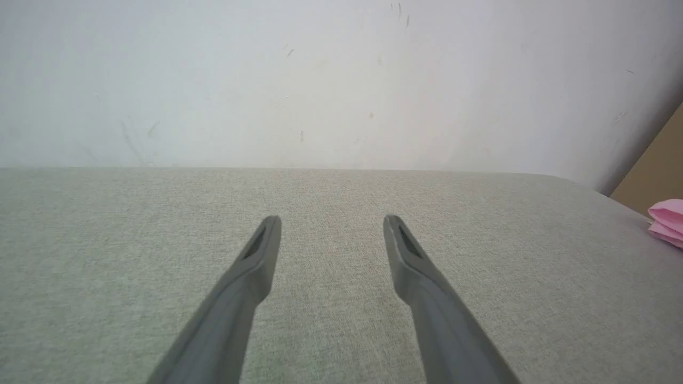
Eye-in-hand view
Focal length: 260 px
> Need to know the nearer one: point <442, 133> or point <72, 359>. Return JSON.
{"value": "point <72, 359>"}
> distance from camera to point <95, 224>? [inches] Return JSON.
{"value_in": 7.1}
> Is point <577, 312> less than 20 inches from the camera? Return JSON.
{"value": true}
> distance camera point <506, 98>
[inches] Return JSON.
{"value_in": 20.8}
